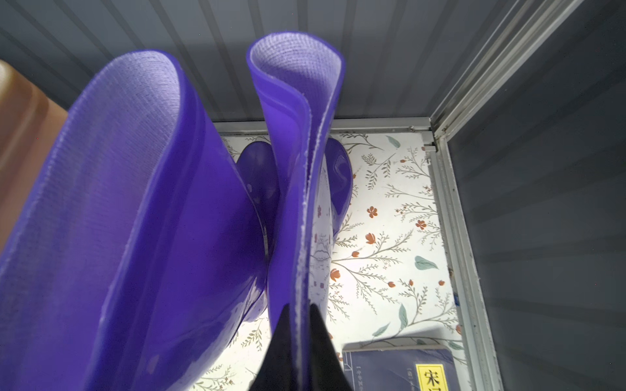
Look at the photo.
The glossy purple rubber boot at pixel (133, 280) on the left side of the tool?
yes

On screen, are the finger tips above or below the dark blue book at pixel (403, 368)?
In the frame, the finger tips are above the dark blue book at pixel (403, 368).

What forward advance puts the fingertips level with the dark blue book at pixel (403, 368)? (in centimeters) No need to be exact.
Around 9 cm to go.

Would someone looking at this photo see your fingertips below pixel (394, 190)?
Yes.

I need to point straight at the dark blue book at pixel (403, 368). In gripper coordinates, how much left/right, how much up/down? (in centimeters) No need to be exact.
It's 12 cm right and 21 cm down in the gripper's frame.

